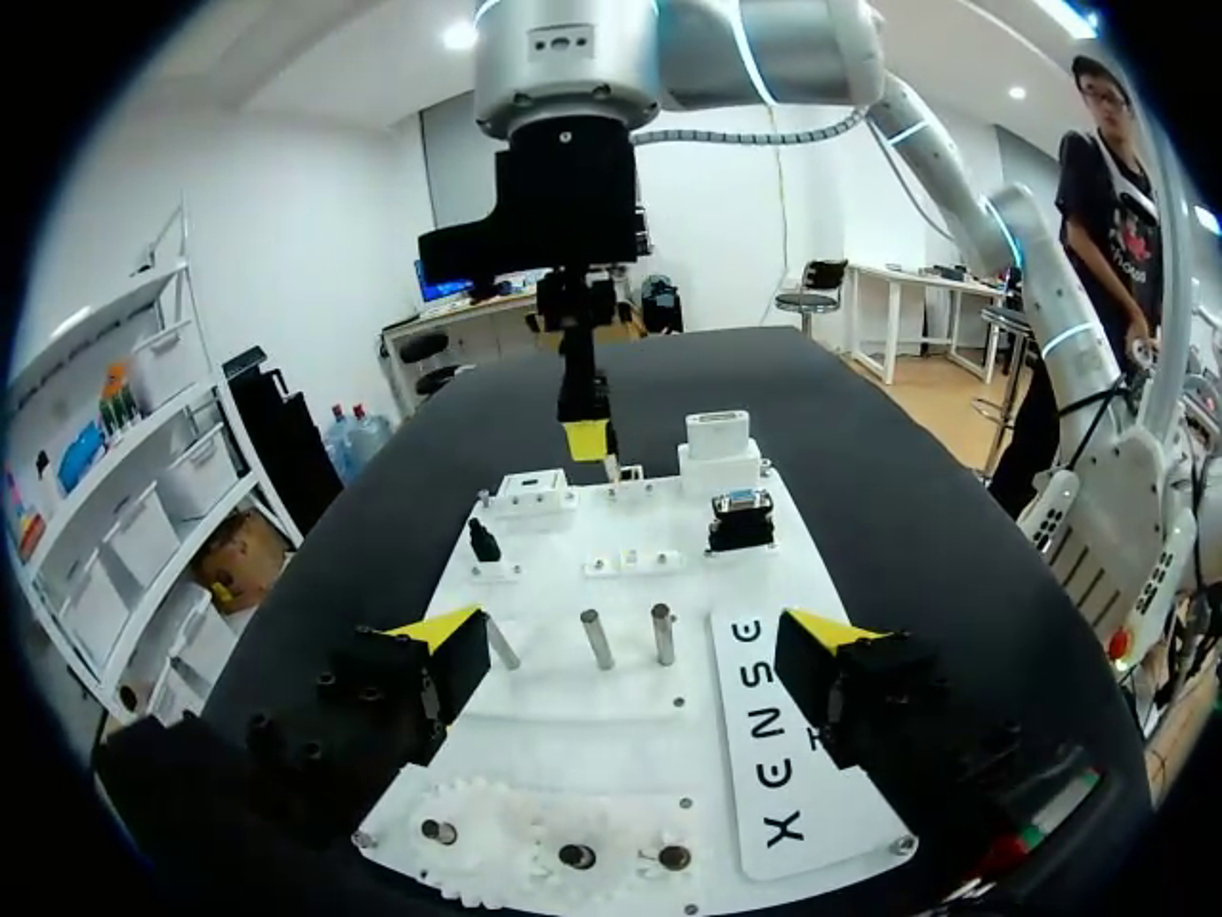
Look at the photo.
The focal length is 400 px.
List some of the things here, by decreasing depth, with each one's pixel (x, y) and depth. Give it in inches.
- black stool: [419, 352], 76.5 in
- black stool: [821, 281], 71.4 in
- metal peg: [501, 646], 7.1 in
- metal peg: [590, 621], 6.5 in
- metal peg: [661, 612], 6.4 in

